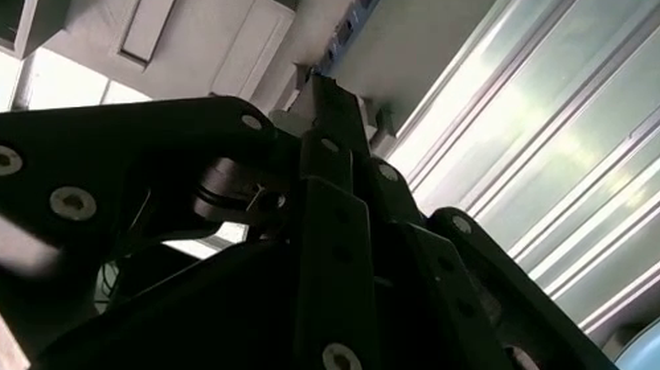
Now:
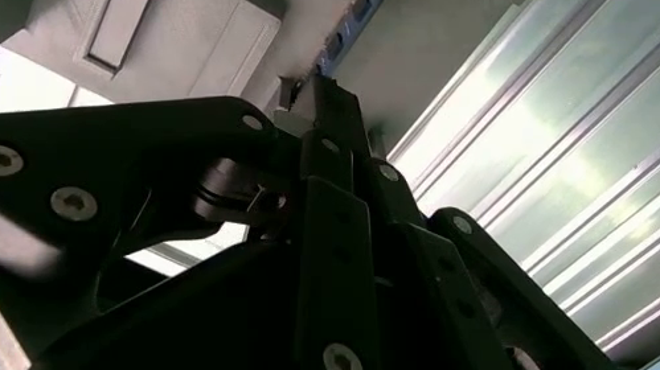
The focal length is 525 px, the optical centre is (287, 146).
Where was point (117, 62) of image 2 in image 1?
[147, 56]
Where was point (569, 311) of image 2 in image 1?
[573, 279]
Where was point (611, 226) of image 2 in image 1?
[609, 194]
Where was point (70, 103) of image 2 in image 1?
[102, 97]
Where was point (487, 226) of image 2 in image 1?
[490, 201]
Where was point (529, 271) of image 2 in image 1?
[534, 240]
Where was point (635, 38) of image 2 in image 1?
[621, 15]
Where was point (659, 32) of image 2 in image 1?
[643, 8]
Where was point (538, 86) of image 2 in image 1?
[533, 64]
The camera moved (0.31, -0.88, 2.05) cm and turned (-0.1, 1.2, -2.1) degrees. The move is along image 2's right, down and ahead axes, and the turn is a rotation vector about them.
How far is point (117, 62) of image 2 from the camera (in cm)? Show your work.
In image 1: (147, 56)
Lens distortion: small
Without the rotation = (147, 56) rotated by (0.1, -1.2, 2.1) degrees = (139, 49)
Shift in x = 139 - 117 = 22 px
Pixels from centre = 139 - 287 = -148 px
Depth = (focal length * move right - pixels from centre * move ahead) / shift = (525 * 0.31 - (-148) * 2.05) / 22 = (162.75 - (-303.4)) / 22 = 466.15 / 22 = 21.2 cm
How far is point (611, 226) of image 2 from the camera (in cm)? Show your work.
In image 1: (609, 194)
Lens distortion: small
Without the rotation = (609, 194) rotated by (0.1, -1.2, 2.1) degrees = (592, 204)
Shift in y = 204 - 226 = -22 px
Pixels from centre = 204 - 146 = 58 px
Depth = (focal length * move down - pixels from centre * move ahead) / shift = (525 * (-0.88) - 58 * 2.05) / (-22) = (-462 - 118.9) / (-22) = -580.9 / (-22) = 26.4 cm
